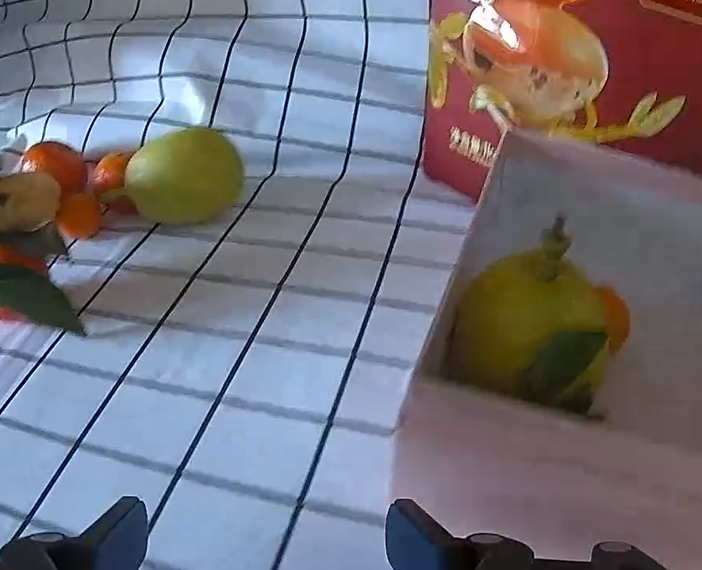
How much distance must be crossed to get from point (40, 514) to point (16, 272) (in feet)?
0.377

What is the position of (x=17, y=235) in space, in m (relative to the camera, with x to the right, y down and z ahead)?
(-0.162, -0.029, 0.258)

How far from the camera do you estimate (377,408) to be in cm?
23.0

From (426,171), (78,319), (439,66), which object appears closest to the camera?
(78,319)

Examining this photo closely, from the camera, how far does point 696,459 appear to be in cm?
12.9

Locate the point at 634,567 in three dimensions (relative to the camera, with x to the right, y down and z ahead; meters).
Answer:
(0.046, 0.041, 0.076)

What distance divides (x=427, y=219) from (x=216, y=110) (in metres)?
0.162

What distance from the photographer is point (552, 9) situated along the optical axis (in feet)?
0.900

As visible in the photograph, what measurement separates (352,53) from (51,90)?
244 mm

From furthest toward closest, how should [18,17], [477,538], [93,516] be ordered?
[18,17] > [93,516] > [477,538]

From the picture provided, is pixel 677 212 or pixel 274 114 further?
pixel 274 114

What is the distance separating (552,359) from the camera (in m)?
0.182

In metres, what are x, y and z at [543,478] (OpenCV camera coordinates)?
(0.053, 0.050, 0.147)

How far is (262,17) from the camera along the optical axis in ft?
1.376

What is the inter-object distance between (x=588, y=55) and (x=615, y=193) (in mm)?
73

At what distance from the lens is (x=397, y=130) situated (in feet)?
1.293

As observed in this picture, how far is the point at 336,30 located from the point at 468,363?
12.20 inches

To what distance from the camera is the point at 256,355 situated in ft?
0.832

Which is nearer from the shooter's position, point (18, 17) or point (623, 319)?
point (623, 319)

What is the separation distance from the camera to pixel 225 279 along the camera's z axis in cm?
30.0

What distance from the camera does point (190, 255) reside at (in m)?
0.319

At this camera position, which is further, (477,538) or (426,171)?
(426,171)

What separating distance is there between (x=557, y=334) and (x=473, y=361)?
0.097 ft
